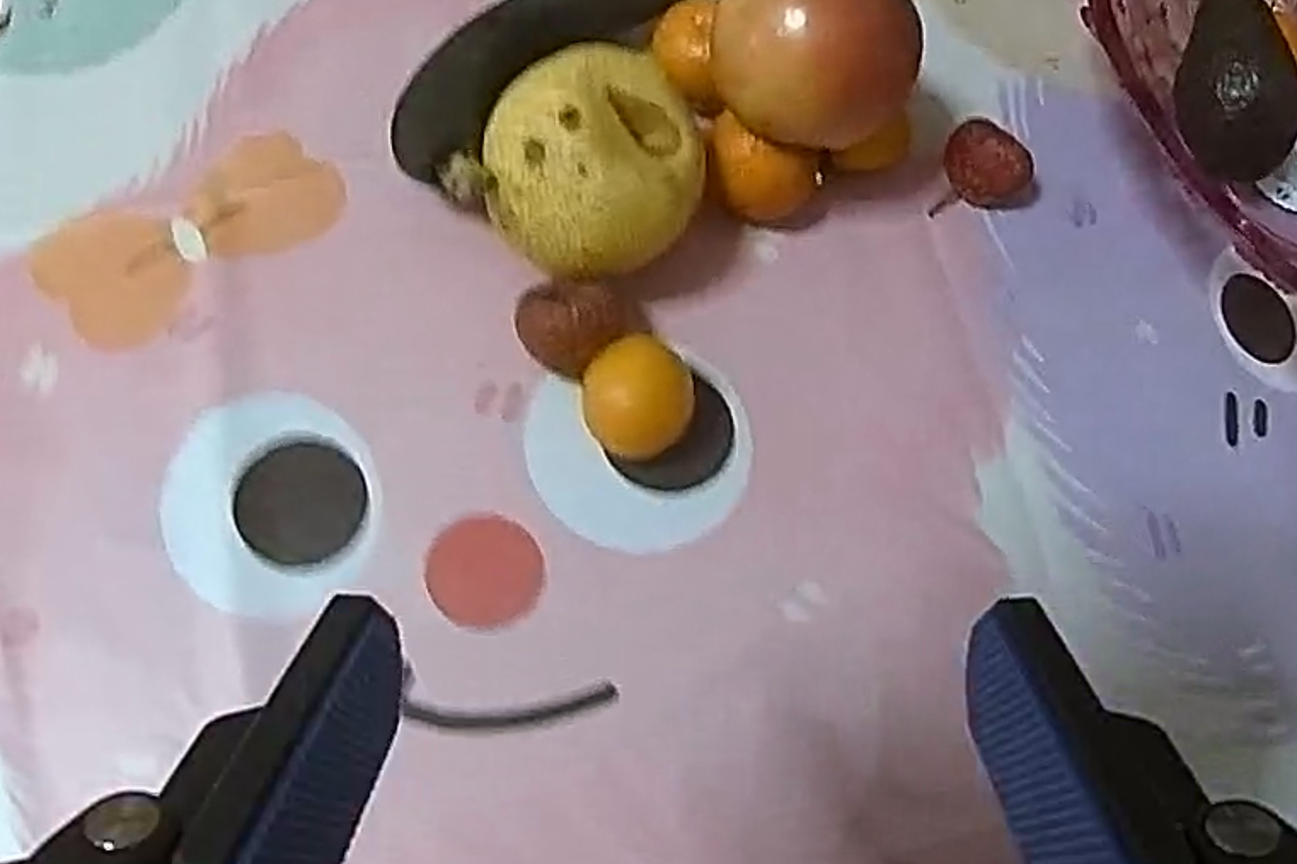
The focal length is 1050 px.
Q1. Is the yellow pear too wide relative to a 50 millimetres gripper opening?
A1. yes

Q2. Measured from the camera's view, what's the offset of the avocado at (1241, 84) from the lone orange at (639, 394) in left/right, up/down and forward/back? (Unit: mm)
A2. right by 232; up by 117; forward by 66

Q3. Horizontal position check: is the red apple right or left of the small dark red fruit at (568, 322) in the image?
A3. right

Q4. Left or right: which way does the yellow pear travel to reach the red apple in this shot?
A4. right

